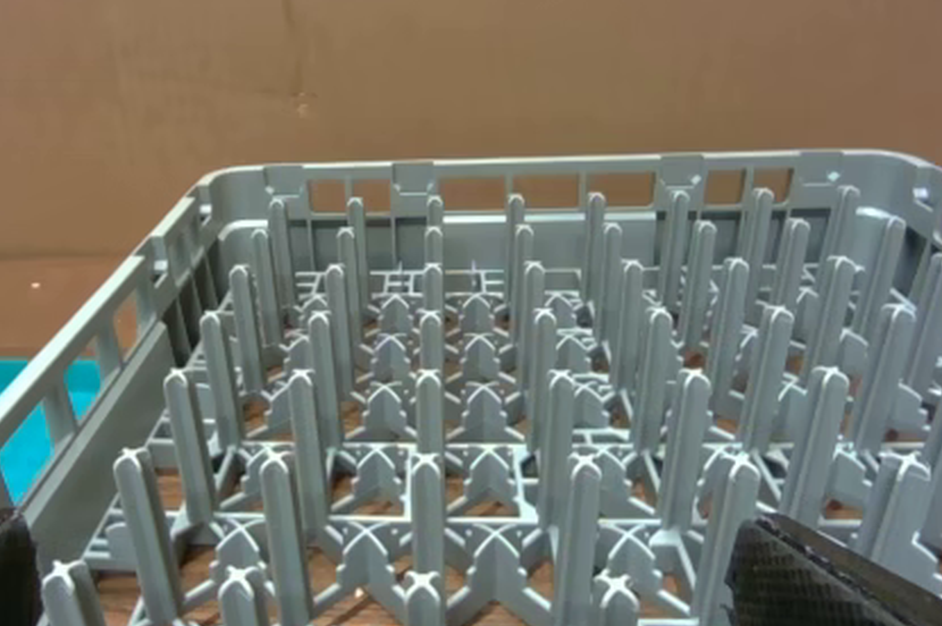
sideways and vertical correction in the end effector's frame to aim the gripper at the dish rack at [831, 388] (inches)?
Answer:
You'd move 7 in to the right and 3 in down.
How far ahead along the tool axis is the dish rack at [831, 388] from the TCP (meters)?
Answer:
Approximately 0.17 m.
